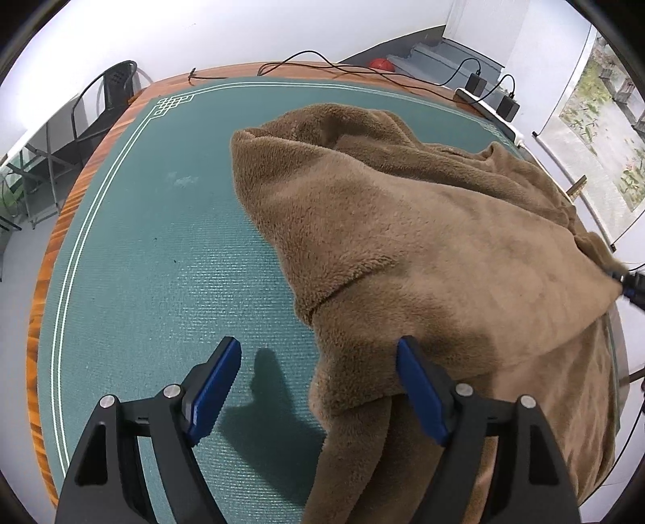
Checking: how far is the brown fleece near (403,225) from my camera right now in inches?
4.9
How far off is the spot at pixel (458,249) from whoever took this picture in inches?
5.4
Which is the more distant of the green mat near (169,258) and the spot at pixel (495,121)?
spot at pixel (495,121)
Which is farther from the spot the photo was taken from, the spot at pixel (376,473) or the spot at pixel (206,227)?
spot at pixel (206,227)
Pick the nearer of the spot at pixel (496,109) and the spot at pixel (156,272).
spot at pixel (156,272)
